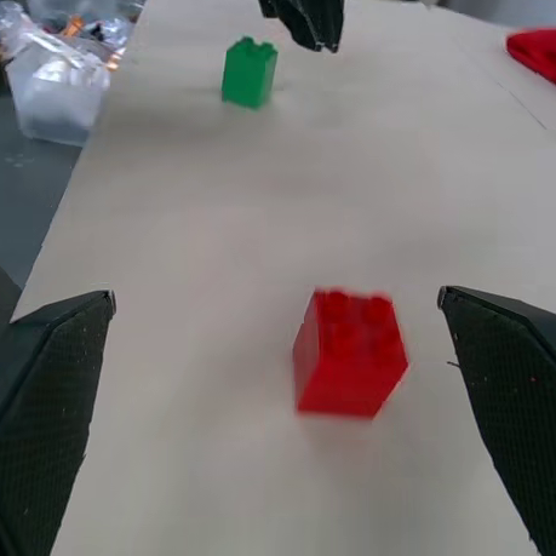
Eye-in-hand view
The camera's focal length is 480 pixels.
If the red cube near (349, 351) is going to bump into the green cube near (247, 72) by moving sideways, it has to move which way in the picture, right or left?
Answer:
Left
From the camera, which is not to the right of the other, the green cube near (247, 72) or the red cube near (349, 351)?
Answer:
The green cube
